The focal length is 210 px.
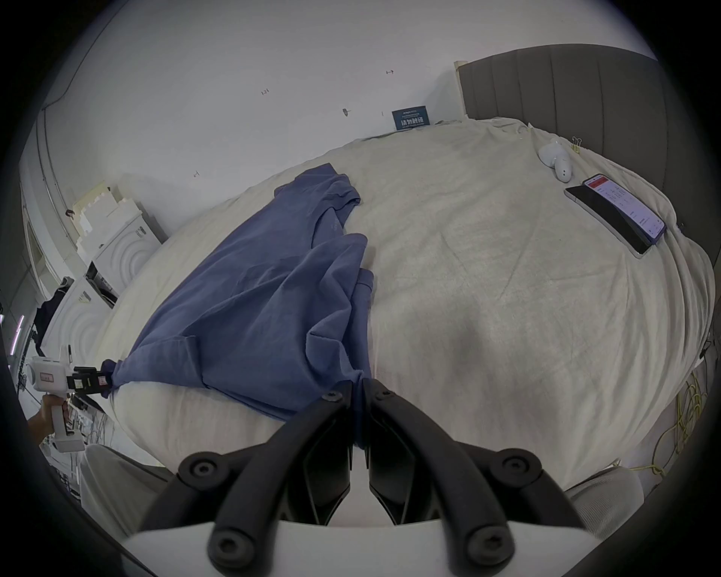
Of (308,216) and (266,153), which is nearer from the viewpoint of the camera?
(308,216)

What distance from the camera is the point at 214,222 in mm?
623

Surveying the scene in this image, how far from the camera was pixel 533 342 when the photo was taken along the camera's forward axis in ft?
0.373

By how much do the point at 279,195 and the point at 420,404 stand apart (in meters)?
0.456

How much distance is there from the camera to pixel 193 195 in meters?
1.059

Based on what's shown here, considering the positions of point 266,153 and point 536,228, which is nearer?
point 536,228

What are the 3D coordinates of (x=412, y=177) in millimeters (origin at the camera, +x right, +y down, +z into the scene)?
(88, -189, 324)

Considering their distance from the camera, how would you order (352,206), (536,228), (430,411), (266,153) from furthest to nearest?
(266,153), (352,206), (536,228), (430,411)

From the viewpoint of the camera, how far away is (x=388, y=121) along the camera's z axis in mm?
862

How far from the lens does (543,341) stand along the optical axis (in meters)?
0.110

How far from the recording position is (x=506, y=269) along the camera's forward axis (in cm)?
15.9

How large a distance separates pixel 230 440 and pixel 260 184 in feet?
3.447

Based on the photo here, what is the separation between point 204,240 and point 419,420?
26.80 inches

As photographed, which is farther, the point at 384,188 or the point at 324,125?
the point at 324,125

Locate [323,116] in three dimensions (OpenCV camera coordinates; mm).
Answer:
(-187, -871, 837)

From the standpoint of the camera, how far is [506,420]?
9.3cm

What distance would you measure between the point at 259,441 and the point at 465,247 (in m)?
0.257

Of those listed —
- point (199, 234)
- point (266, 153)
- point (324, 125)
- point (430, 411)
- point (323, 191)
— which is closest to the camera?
point (430, 411)

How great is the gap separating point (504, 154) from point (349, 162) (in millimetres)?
395

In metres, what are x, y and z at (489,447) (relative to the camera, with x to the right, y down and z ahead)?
(0.076, 0.094, 0.088)

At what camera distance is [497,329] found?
0.131m

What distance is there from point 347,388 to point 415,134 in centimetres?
82.0

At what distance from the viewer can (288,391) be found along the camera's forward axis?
0.145m
